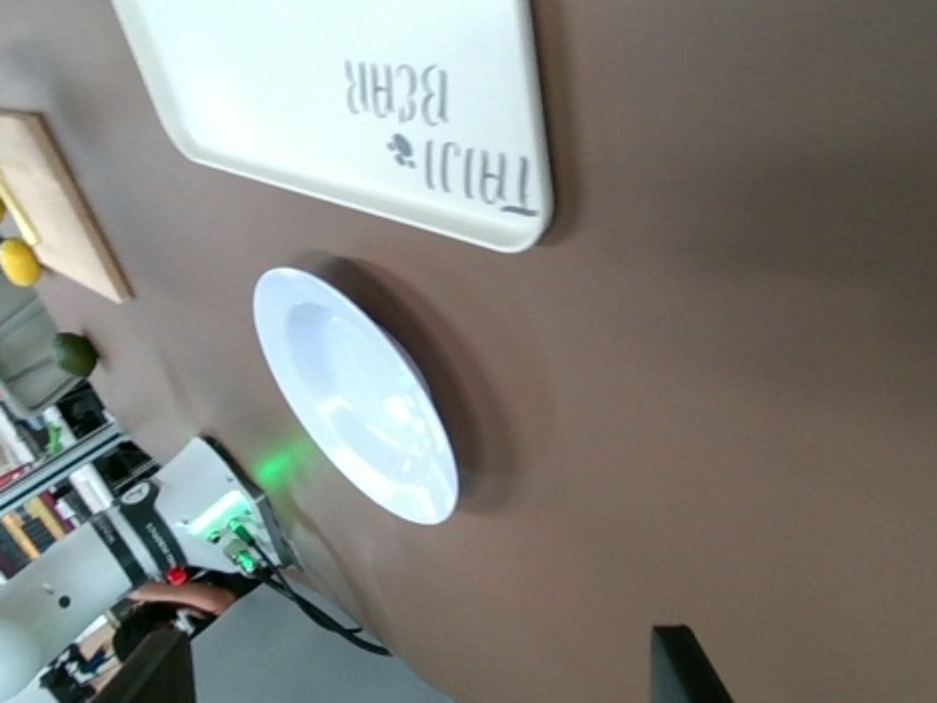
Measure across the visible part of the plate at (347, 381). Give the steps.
Real size ≈ 21.3 cm
Edges: (268, 271), (447, 517)
Apparent size = √((447 − 268)² + (517 − 271)²) = 304 px
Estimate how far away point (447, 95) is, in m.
0.367
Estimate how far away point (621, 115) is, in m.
0.307
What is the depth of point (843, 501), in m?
0.330
